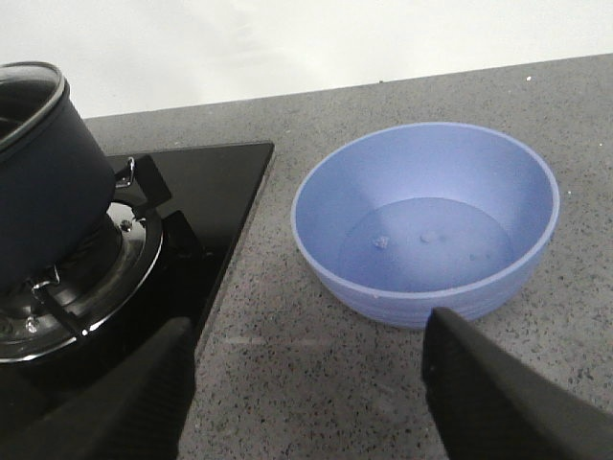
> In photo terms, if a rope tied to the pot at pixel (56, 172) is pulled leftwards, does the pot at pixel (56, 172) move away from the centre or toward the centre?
Away from the centre
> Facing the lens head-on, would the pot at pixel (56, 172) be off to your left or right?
Right
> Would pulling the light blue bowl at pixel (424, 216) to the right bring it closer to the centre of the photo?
No
